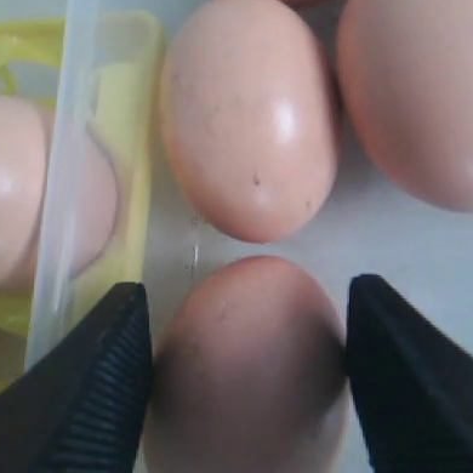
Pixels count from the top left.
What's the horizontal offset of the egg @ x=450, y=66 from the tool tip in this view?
For the egg @ x=450, y=66: 3.7 cm to the right.

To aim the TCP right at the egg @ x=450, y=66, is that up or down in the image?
Up, in its own frame.

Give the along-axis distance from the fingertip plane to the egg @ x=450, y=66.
That'd be 0.8 cm.

